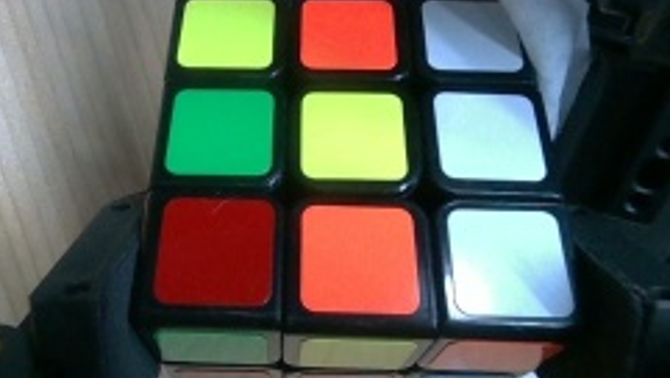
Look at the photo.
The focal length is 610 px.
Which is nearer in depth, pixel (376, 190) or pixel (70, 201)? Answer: The nearer one is pixel (376, 190).
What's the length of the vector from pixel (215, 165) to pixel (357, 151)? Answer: They're about 0.7 inches apart.
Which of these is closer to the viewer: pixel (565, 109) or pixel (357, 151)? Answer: Pretty sure it's pixel (357, 151).
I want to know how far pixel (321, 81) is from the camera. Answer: Close to 3.2 inches.
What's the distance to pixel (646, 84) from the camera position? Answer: 3.6 inches from the camera.
